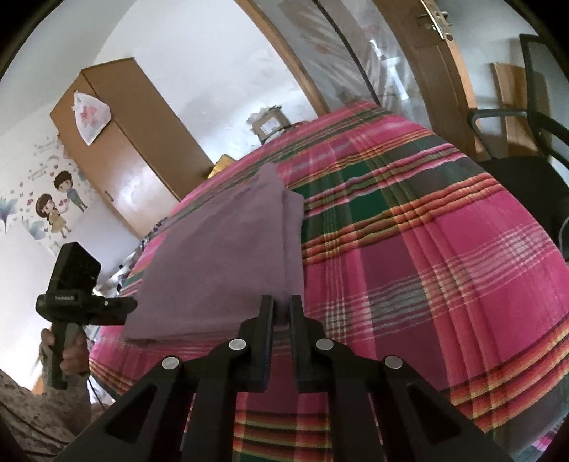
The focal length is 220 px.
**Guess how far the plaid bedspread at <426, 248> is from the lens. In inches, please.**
4.8 inches from the camera.

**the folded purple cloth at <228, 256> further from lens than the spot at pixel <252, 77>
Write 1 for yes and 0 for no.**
0

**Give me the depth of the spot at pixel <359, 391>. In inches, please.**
It's about 2.0 inches away.

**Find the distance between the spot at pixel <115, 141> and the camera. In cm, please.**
It's roughly 98.7 centimetres from the lens.

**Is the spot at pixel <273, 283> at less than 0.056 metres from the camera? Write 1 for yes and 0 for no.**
0

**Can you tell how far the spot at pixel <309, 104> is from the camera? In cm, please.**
About 126.5 centimetres from the camera.

